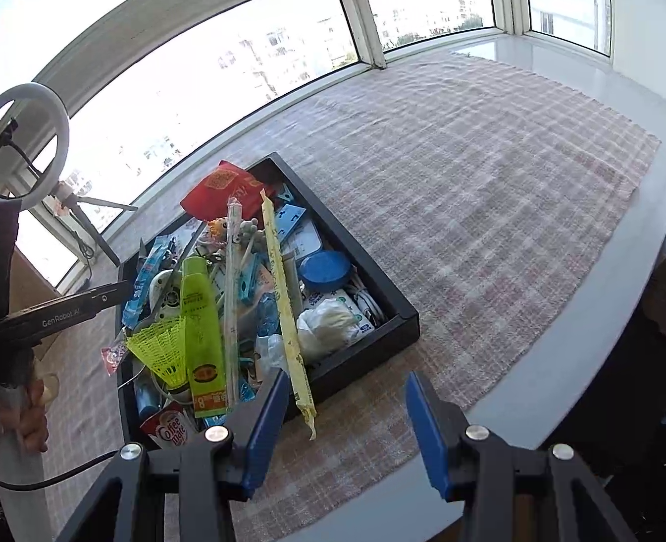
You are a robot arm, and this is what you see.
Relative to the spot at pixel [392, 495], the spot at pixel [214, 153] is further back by 457 millimetres.
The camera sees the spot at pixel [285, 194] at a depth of 422 millimetres.
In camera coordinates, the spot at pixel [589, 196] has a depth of 282 millimetres.
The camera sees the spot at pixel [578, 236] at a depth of 260 millimetres.
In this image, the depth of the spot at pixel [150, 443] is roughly 254 millimetres.
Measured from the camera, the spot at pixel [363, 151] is 456 millimetres away.
